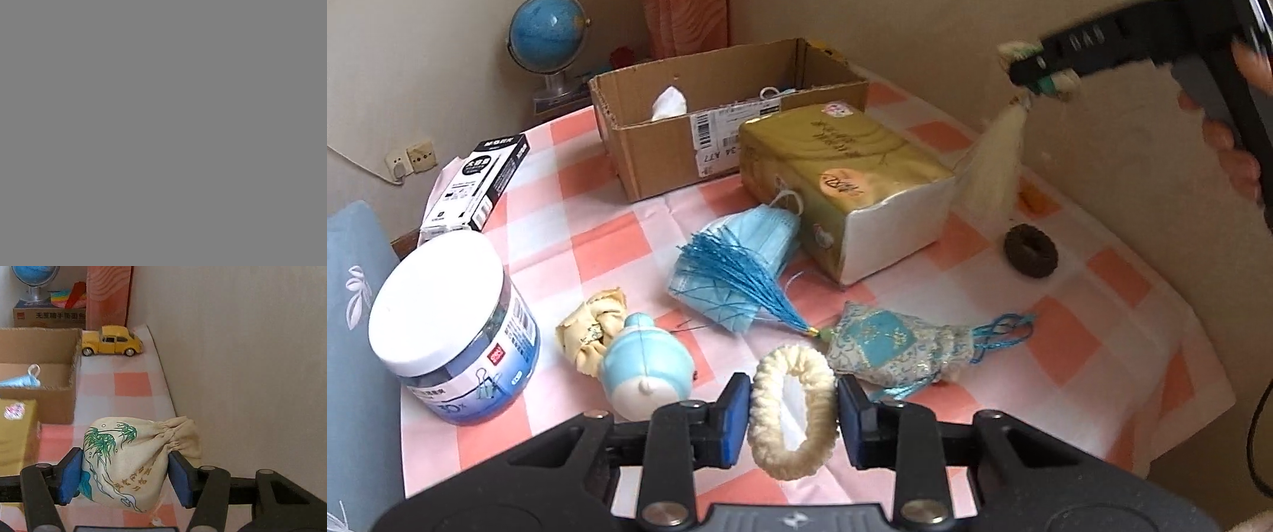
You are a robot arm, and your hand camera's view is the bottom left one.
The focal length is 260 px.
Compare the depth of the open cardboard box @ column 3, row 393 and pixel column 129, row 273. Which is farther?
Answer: Pixel column 129, row 273.
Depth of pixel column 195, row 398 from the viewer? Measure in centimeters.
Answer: 31.6 cm.
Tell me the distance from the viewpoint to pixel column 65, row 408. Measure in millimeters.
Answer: 301 mm.
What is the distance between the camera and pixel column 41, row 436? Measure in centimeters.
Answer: 30.0 cm.
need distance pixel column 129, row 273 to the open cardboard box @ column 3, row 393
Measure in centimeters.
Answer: 68.0 cm.
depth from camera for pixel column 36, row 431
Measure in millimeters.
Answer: 264 mm.
